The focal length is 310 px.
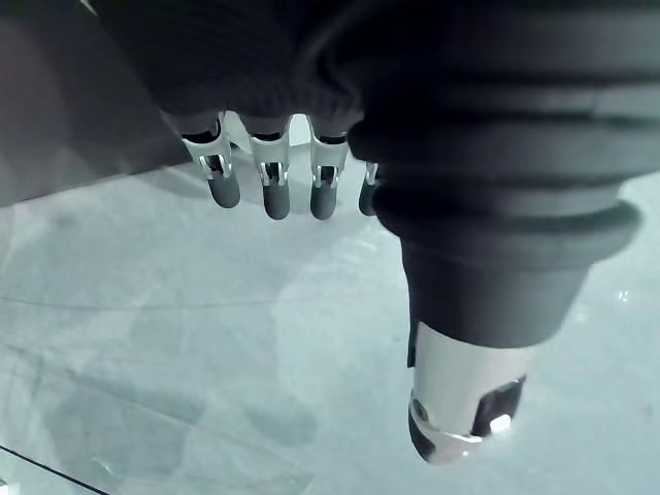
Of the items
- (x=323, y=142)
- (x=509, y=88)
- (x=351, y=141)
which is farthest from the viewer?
(x=323, y=142)

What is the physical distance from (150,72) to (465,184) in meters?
0.071

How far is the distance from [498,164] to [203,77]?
62 mm

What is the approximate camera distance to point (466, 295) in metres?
0.060

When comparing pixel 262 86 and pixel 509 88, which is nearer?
pixel 509 88

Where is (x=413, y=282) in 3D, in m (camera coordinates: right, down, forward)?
(0.017, 0.005, 0.068)

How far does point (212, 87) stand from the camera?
2.75 inches

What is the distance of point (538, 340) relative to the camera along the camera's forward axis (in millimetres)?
63

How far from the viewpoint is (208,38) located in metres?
0.059

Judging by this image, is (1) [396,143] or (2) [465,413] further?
(2) [465,413]

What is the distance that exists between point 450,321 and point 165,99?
8.3 cm

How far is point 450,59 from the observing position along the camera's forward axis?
0.045 metres

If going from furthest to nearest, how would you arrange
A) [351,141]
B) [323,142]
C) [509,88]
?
[323,142], [351,141], [509,88]

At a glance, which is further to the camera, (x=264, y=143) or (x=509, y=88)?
(x=264, y=143)

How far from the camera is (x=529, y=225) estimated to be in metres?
0.052

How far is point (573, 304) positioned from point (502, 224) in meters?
0.172

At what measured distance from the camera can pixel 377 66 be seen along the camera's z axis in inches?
2.09

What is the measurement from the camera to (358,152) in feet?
0.211

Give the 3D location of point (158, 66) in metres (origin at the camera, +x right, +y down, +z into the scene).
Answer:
(-0.038, -0.041, 0.066)

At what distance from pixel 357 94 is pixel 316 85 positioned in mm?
10

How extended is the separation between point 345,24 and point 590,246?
0.057 m

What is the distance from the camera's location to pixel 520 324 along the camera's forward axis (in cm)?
6.0

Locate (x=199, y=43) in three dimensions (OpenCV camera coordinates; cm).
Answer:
(-2.7, -4.2, 6.0)
